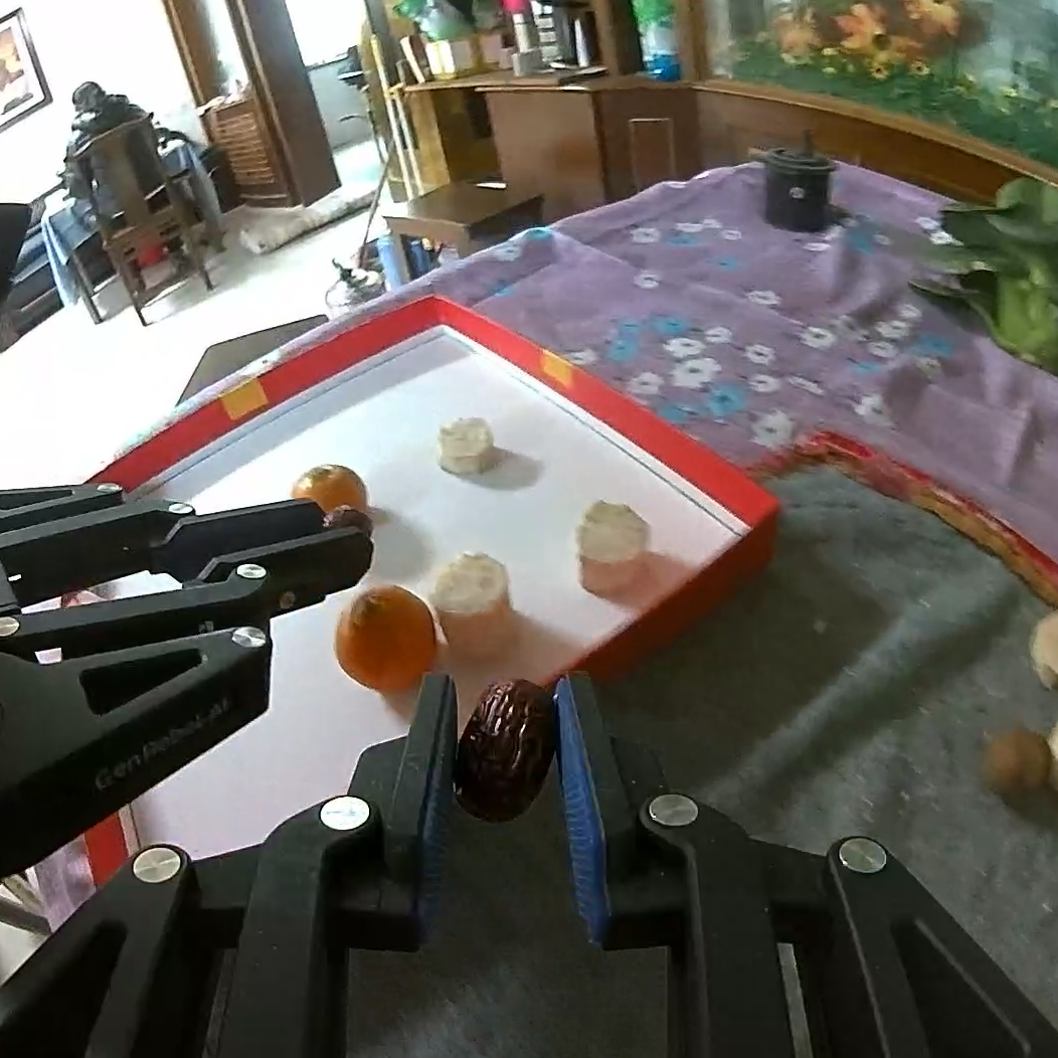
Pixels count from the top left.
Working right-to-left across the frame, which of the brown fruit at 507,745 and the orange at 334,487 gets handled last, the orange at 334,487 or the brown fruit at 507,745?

the orange

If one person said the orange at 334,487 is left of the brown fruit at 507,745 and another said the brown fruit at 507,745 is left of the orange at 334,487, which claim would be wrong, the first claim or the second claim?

the second claim

